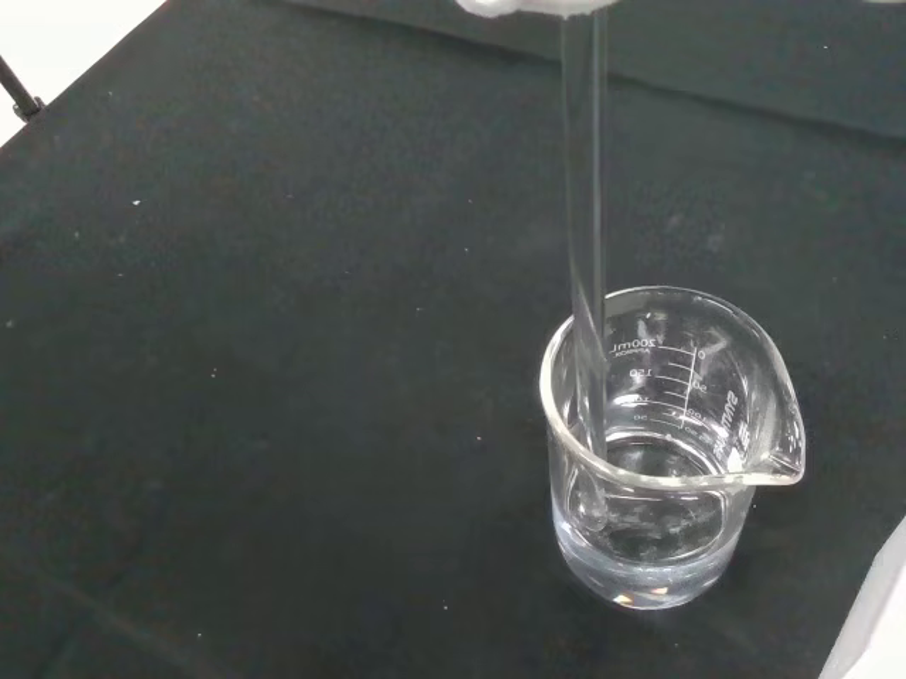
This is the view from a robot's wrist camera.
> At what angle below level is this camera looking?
Around 54°
